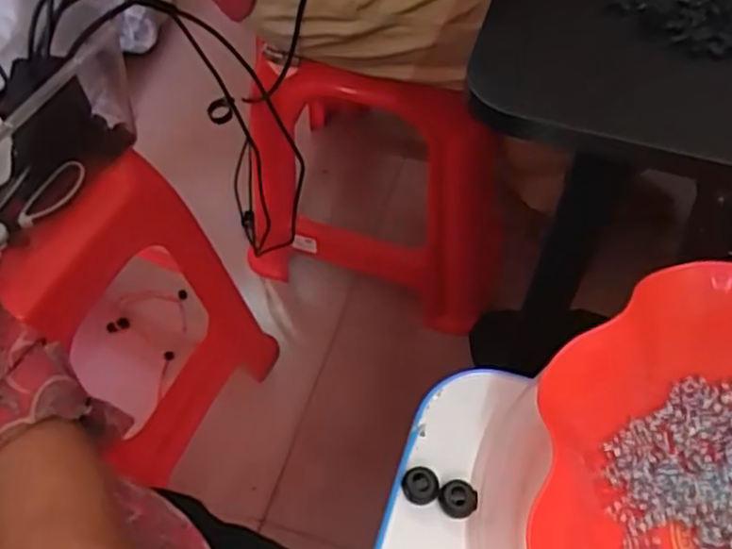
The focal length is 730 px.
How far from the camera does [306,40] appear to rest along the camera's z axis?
0.76 meters

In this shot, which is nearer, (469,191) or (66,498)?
(66,498)

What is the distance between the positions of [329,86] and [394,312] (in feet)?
1.38

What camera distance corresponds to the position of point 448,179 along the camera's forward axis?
0.96 metres

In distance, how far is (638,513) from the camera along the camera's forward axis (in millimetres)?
342

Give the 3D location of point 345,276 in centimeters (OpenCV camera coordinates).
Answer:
(-3.2, 0.4, 115.3)

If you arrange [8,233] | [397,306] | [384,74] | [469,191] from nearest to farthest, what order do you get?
[8,233]
[384,74]
[469,191]
[397,306]

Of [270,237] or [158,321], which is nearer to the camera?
[270,237]

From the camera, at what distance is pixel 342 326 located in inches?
46.90

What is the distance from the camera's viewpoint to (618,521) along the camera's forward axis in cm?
33.9

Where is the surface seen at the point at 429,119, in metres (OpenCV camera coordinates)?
(0.075, -0.182, 0.860)

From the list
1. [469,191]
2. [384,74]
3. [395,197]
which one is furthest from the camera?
[395,197]

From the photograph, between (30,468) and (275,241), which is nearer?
(30,468)

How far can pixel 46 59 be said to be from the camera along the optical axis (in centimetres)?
67.6

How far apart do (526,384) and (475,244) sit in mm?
691

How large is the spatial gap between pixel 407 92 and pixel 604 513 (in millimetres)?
573

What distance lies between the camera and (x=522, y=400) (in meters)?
0.38

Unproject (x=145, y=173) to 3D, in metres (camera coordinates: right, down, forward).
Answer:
(-0.227, -0.104, 0.753)

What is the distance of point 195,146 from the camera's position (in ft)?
4.89

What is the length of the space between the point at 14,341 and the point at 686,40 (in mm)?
371

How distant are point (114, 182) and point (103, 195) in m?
0.02

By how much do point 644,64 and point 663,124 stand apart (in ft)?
0.15

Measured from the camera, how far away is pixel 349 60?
0.77 m
